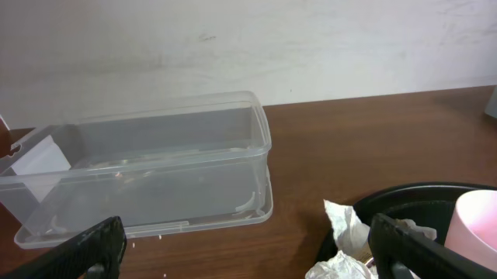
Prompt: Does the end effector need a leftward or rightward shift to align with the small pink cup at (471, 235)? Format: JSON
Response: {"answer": "right"}

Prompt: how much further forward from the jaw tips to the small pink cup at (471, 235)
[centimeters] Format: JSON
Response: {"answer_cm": 6.2}

